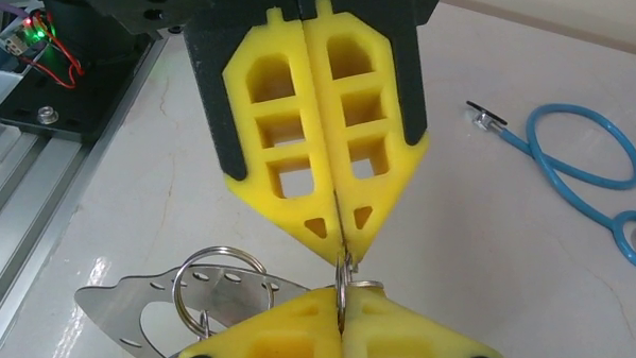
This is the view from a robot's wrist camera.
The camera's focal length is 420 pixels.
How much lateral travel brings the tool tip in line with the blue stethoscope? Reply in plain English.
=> 5.9 inches right.
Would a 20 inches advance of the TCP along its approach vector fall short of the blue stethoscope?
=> No
